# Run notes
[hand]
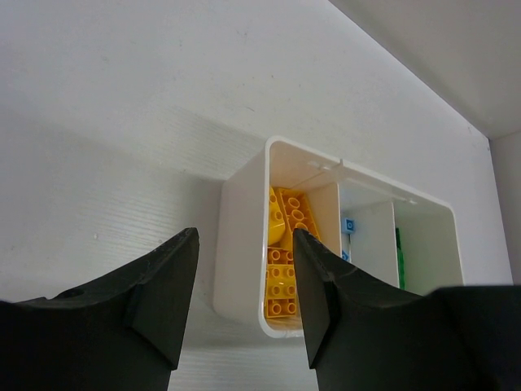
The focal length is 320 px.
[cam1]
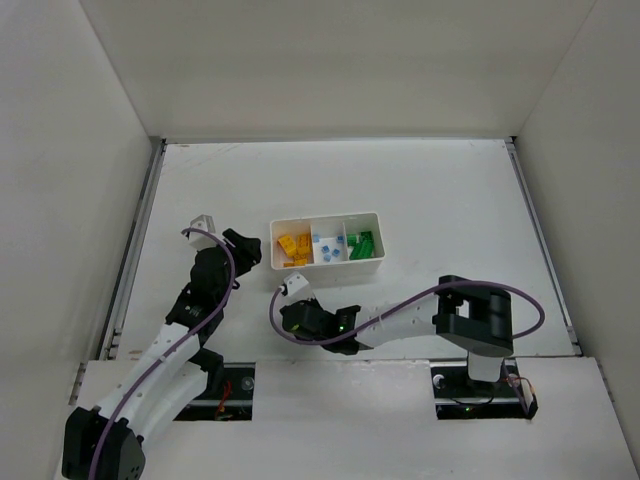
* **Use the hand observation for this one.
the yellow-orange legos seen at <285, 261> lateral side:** Right
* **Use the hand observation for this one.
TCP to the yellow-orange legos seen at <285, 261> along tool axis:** 64 millimeters
